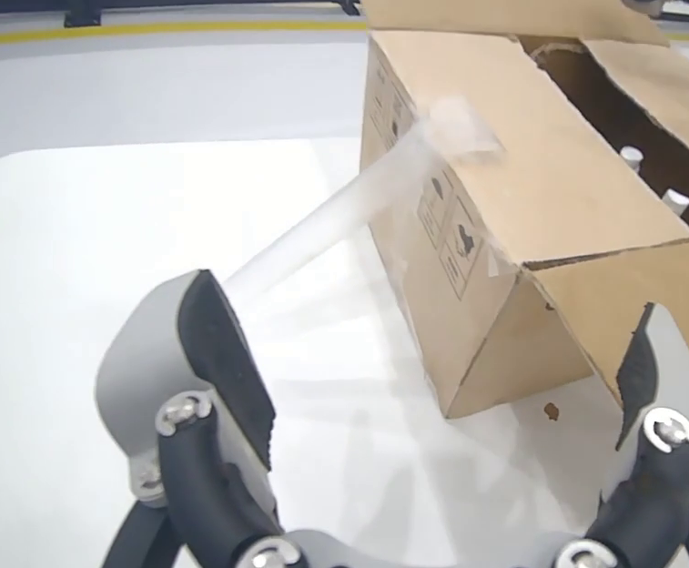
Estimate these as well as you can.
Query: What's the camera depth reading for the point at [603, 417]?
Result: 29.8 cm from the camera.
Query: Distance, the point at [387, 109] to the point at [47, 78]?
Result: Approximately 189.6 cm.
Query: The point at [365, 281]: more than 20 cm from the lens or not? Return a boolean.
Result: True
Query: Work out which of the point at [623, 46] and the point at [113, 87] is closer to the camera.
Result: The nearer one is the point at [623, 46].
Query: Say the depth of the point at [75, 57].
Result: The camera is 183.0 cm from the point at [75, 57].
Query: The point at [387, 109] closer than 40 cm to the lens? Return a boolean.
Result: True
